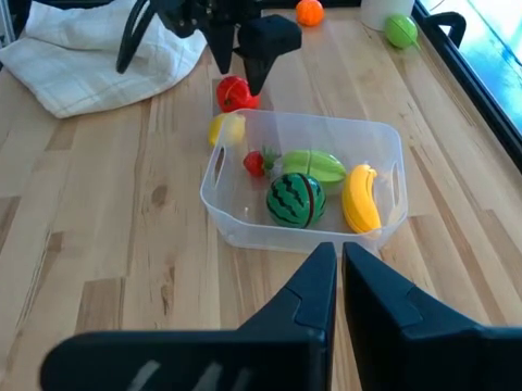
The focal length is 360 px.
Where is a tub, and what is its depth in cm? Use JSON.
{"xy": [308, 178], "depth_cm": 38.4}
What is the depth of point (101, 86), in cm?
49.6
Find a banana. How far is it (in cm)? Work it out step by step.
Location: (360, 200)
Opposite edges: (342, 200), (373, 197)
Size in pixels = sqrt((373 - 342)^2 + (200 - 197)^2) = 31 px
Actual size: about 3.5 cm
Distance = focal length * actual size / size in pixels = 360 * 3.5 / 31 = 40.6 cm
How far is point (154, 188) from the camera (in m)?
0.430
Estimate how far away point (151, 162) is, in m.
0.455
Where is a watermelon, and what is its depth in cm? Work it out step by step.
Location: (296, 201)
Opposite edges: (266, 200), (325, 200)
Size in pixels = 325 - 266 = 59 px
Actual size: about 6.5 cm
Distance = focal length * actual size / size in pixels = 360 * 6.5 / 59 = 39.7 cm
